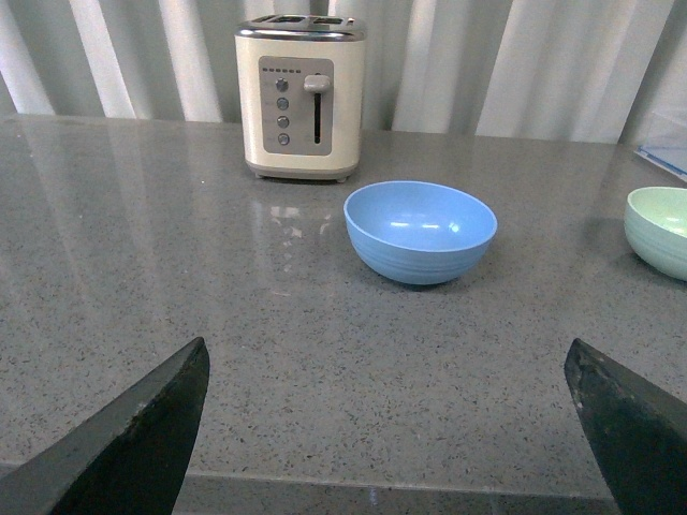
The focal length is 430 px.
How far does the blue bowl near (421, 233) sit to either side of the jaws (metres)?
0.072 metres right.
Robot, how far forward along the approach axis is the blue bowl from your fingertips (metres)?
0.322 metres.
